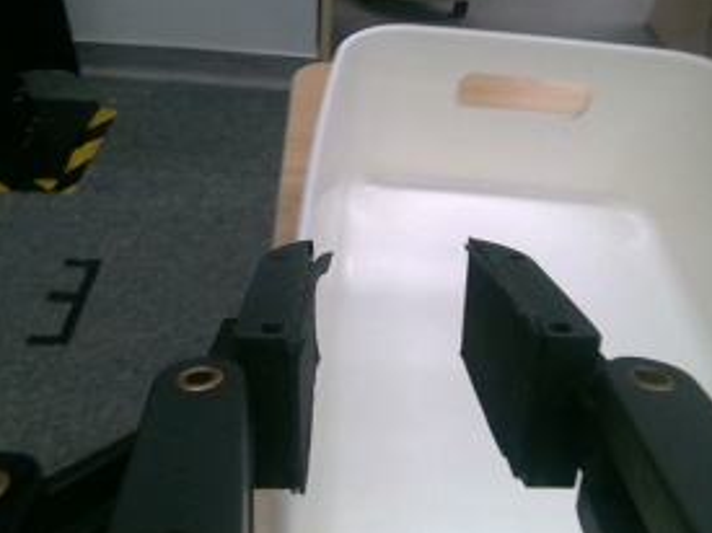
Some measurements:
Query: Estimate the distance between the camera and pixel x=410, y=267.
Result: ~300 millimeters.
Query: How much further away from here is pixel x=244, y=205 than pixel x=400, y=329?
Result: ~933 millimeters.
Query: How far does the camera sit from pixel x=340, y=508?
Result: ~215 millimeters.
Query: Work out how far pixel x=324, y=50 is from the camera's viewpoint.
Result: ~1509 millimeters.
Query: Pixel x=174, y=192 is how far from the camera?
Result: ~1215 millimeters.
Query: camera to pixel x=89, y=203 distance pls
Result: ~1171 millimeters.
Query: So how far is pixel x=340, y=508 from pixel x=324, y=50?
Result: ~1463 millimeters.
